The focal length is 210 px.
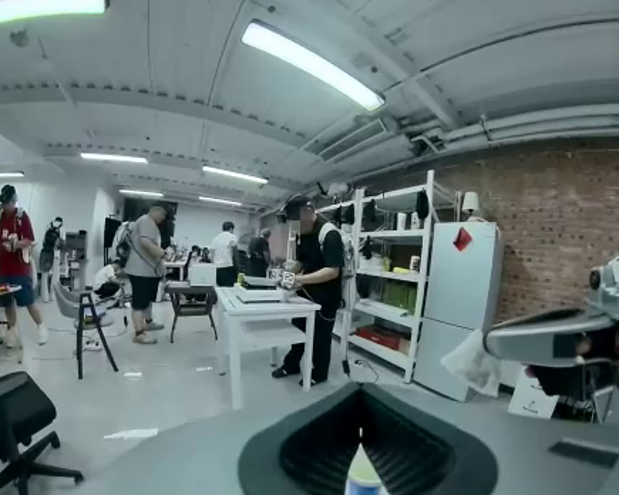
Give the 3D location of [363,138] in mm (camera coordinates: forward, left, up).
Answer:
(2503, -621, 1367)

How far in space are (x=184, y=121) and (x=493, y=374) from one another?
399.7 cm

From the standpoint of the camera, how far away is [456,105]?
1794 millimetres

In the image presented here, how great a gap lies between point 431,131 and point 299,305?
7.148 ft

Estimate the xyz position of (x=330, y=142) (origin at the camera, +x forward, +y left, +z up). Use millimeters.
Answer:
(3220, -286, 1628)

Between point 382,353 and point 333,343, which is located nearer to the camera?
point 382,353

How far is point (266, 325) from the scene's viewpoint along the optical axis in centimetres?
153.5

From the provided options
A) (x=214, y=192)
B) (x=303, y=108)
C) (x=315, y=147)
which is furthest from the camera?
(x=214, y=192)

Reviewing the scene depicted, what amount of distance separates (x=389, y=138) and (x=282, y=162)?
230.5 centimetres

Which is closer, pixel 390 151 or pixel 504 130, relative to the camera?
pixel 504 130

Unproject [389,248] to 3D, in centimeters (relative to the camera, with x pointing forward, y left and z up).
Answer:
(275.3, -106.2, 0.6)

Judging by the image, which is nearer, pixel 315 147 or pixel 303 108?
pixel 303 108

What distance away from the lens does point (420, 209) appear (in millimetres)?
1703

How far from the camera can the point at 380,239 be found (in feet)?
8.721

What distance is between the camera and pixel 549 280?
112.6 centimetres

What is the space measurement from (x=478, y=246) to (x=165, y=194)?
6783 mm

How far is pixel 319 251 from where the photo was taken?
1605 mm

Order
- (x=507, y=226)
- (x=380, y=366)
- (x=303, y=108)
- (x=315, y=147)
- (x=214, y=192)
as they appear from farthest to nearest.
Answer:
(x=214, y=192) > (x=315, y=147) > (x=303, y=108) > (x=380, y=366) > (x=507, y=226)

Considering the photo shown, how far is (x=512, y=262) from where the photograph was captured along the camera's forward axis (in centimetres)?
145.1

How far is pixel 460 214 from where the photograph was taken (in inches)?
76.85

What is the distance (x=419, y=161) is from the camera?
2.453 m

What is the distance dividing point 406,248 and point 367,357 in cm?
144.2

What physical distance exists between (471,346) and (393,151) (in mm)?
2894
